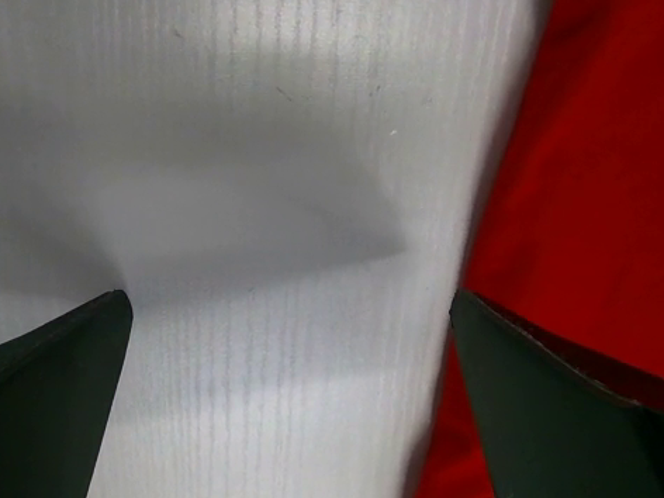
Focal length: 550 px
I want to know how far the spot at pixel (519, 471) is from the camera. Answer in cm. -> 11 centimeters
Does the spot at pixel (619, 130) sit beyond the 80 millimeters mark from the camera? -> yes
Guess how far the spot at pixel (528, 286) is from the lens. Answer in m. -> 0.18 meters
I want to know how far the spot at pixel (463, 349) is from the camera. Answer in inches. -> 6 inches
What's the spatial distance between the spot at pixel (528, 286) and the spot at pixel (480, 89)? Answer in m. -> 0.07 meters
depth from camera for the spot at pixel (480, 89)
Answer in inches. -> 6 inches
